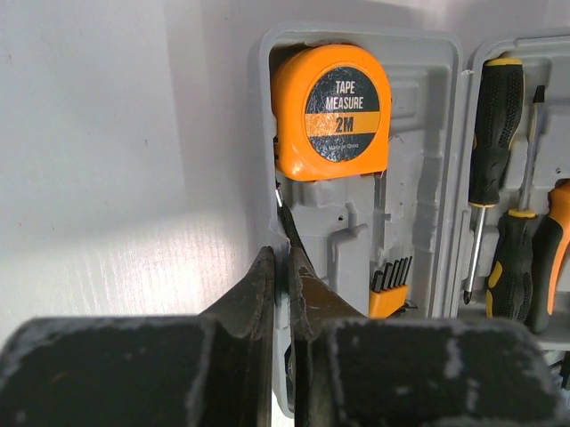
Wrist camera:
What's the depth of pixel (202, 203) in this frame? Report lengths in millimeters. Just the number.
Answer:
171
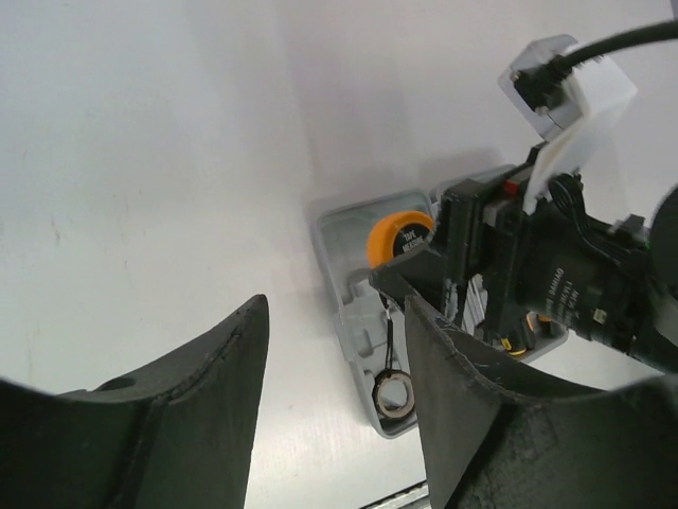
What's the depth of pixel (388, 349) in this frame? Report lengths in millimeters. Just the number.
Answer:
367
